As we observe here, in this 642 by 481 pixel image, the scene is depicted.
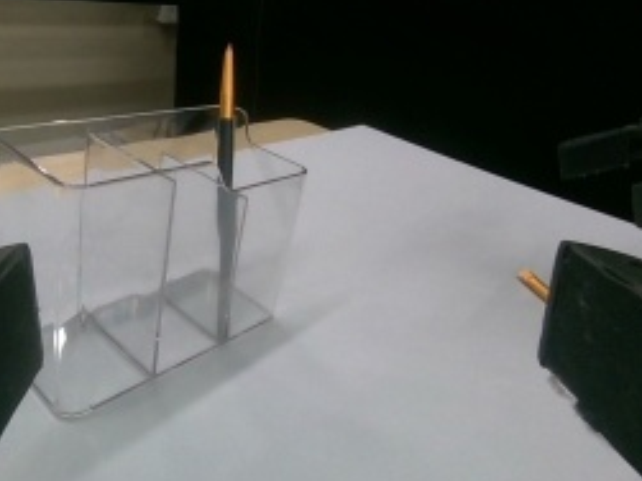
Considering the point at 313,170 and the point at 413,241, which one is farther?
the point at 313,170

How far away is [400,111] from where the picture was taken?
1.171m

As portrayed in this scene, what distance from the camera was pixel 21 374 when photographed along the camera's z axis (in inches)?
2.99

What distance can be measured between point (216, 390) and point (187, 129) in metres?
0.124

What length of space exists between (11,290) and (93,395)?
0.152 meters

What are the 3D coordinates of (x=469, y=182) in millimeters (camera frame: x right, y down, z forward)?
(143, -57, 575)

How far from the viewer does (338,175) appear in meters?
0.520

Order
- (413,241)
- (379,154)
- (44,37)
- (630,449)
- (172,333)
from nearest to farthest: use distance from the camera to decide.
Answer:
(630,449) < (172,333) < (413,241) < (379,154) < (44,37)

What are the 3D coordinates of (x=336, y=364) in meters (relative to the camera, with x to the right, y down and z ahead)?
(0.006, 0.061, 0.277)

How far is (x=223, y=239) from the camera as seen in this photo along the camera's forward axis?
230mm

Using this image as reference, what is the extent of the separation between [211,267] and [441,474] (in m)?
0.124

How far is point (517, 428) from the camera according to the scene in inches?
10.49

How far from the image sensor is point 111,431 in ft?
0.675

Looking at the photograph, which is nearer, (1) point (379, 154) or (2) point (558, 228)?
(2) point (558, 228)

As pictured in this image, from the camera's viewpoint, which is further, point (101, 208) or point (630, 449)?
point (101, 208)

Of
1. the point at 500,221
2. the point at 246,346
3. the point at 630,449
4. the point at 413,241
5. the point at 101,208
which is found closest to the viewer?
the point at 630,449

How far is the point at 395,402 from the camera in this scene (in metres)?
0.262

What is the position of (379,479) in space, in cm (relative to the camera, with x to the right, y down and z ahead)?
(2.2, 9.2, 22.0)

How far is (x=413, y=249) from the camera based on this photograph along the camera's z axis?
0.413 meters

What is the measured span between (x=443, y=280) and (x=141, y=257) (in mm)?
236

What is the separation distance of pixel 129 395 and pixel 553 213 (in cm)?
43.7

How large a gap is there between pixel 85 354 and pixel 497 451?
17.6 centimetres

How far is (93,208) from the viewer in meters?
0.166
